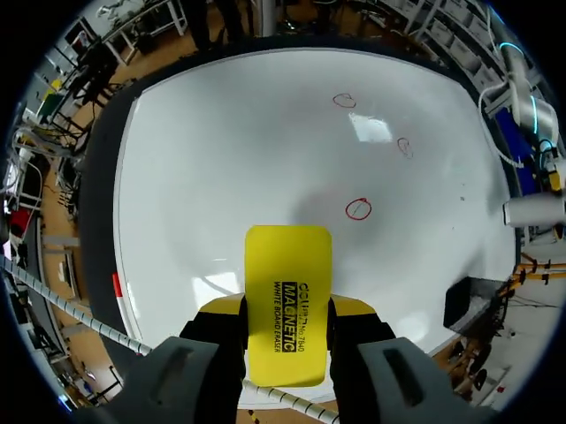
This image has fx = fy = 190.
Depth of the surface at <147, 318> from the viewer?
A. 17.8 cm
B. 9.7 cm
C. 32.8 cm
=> A
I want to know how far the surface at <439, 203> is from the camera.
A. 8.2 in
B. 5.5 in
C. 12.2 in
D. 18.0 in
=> A
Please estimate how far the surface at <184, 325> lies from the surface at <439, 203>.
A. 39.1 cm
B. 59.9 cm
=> A
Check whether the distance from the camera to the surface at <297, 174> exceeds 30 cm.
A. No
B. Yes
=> A
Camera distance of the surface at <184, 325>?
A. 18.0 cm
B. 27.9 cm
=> A
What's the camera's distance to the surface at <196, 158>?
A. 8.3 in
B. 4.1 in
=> A
